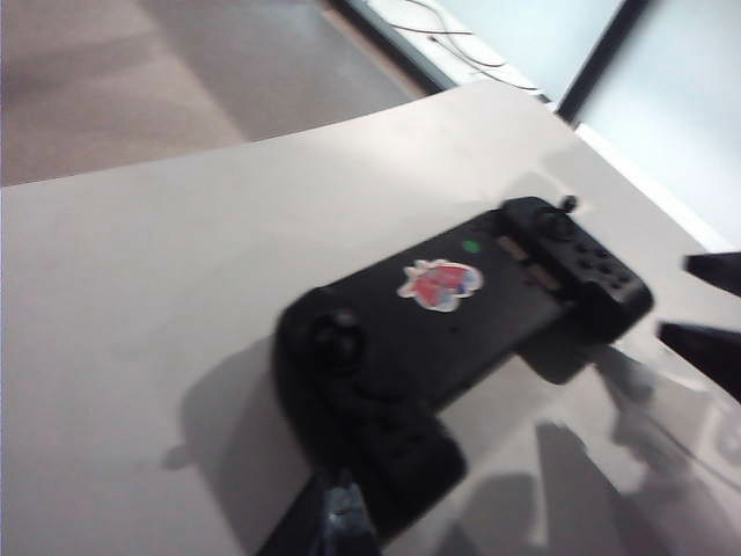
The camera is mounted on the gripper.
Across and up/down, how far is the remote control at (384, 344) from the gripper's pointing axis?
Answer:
right 1.0 centimetres, then down 6.6 centimetres
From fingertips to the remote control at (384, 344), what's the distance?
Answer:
~15.1 centimetres
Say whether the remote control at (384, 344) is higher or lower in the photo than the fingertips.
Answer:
higher
